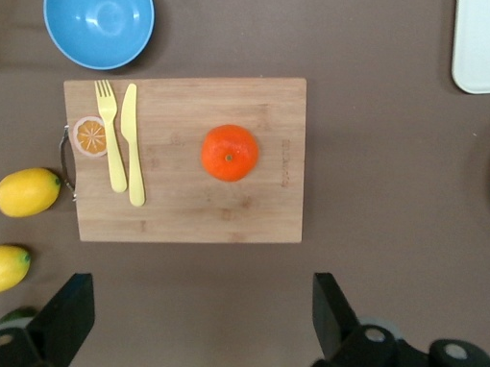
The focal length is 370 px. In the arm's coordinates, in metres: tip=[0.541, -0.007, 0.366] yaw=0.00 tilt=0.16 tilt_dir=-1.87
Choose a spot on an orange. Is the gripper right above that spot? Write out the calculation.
Orange: pixel (230, 152)
Where the gripper would land: (231, 129)
Offset right in the picture: about -0.001 m
Offset up in the picture: about -0.024 m
Picture right, in the arm's axes = (cos(yaw), sin(yaw)) = (cos(0.00), sin(0.00)) = (1.000, 0.000)
Picture up, in the arm's axes = (-sin(yaw), cos(yaw)) = (0.000, 1.000)
Move = offset right * picture right + offset up * picture up = -0.001 * (1.000, 0.000) + (-0.024) * (0.000, 1.000) = (-0.001, -0.024) m
Target = tip + move = (0.541, -0.007) + (-0.001, -0.024) = (0.540, -0.031) m
Length of the move = sqrt((-0.001)^2 + (-0.024)^2) = 0.024 m
Lined up (within 0.02 m)? 0.024 >= 0.02, so no
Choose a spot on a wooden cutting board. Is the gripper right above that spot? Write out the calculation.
Wooden cutting board: pixel (186, 159)
Where the gripper would land: (231, 129)
Offset right in the picture: about -0.064 m
Offset up in the picture: about -0.049 m
Picture right, in the arm's axes = (cos(yaw), sin(yaw)) = (cos(0.00), sin(0.00)) = (1.000, 0.000)
Picture up, in the arm's axes = (-sin(yaw), cos(yaw)) = (0.000, 1.000)
Move = offset right * picture right + offset up * picture up = -0.064 * (1.000, 0.000) + (-0.049) * (0.000, 1.000) = (-0.064, -0.049) m
Target = tip + move = (0.541, -0.007) + (-0.064, -0.049) = (0.477, -0.056) m
Length of the move = sqrt((-0.064)^2 + (-0.049)^2) = 0.081 m
Lined up (within 0.02 m)? 0.081 >= 0.02, so no
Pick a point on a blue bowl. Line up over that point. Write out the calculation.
Blue bowl: pixel (99, 10)
Where the gripper would land: (231, 129)
Offset right in the picture: about -0.170 m
Offset up in the picture: about 0.154 m
Picture right, in the arm's axes = (cos(yaw), sin(yaw)) = (cos(0.00), sin(0.00)) = (1.000, 0.000)
Picture up, in the arm's axes = (-sin(yaw), cos(yaw)) = (0.000, 1.000)
Move = offset right * picture right + offset up * picture up = -0.170 * (1.000, 0.000) + 0.154 * (0.000, 1.000) = (-0.170, 0.154) m
Target = tip + move = (0.541, -0.007) + (-0.170, 0.154) = (0.371, 0.147) m
Length of the move = sqrt((-0.170)^2 + 0.154^2) = 0.229 m
Lined up to begin with (within 0.02 m)? 0.229 >= 0.02, so no
